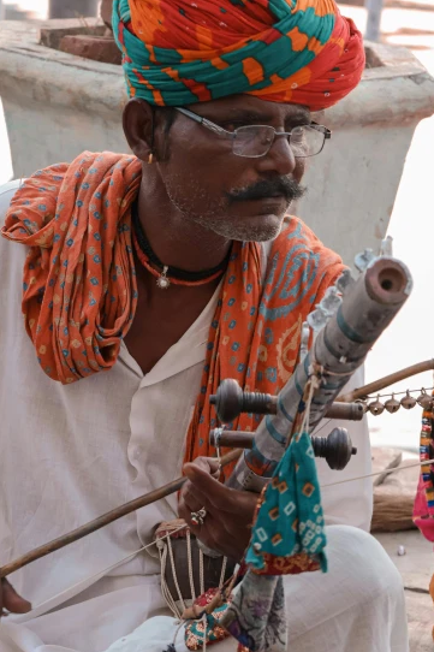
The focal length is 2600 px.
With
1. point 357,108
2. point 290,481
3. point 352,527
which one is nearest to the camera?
point 290,481

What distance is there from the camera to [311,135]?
427 cm

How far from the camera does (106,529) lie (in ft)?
14.7

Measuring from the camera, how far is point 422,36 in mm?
16875

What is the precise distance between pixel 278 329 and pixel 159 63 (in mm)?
494

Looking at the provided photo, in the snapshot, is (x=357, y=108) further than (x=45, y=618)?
Yes

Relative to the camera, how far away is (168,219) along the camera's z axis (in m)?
4.44

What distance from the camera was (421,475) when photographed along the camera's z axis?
5471 millimetres

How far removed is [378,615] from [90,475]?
80 cm

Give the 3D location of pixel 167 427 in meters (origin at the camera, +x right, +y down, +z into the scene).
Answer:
(-0.09, 0.18, 4.50)

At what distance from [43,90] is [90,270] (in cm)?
278

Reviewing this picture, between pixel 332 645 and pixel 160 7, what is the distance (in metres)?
1.07

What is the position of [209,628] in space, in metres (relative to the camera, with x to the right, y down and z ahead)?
(-0.01, 0.45, 3.88)

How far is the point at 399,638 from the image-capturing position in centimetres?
424

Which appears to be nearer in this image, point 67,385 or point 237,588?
point 237,588

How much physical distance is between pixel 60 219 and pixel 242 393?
1328mm

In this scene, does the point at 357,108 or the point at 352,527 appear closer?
the point at 352,527

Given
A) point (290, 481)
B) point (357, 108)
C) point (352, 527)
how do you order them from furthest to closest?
1. point (357, 108)
2. point (352, 527)
3. point (290, 481)

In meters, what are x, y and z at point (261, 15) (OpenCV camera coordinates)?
(0.07, -0.50, 4.19)

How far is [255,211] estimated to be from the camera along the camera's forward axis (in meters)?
4.16

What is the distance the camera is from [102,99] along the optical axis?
270 inches

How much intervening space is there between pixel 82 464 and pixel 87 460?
0.01 meters

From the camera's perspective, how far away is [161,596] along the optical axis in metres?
4.37
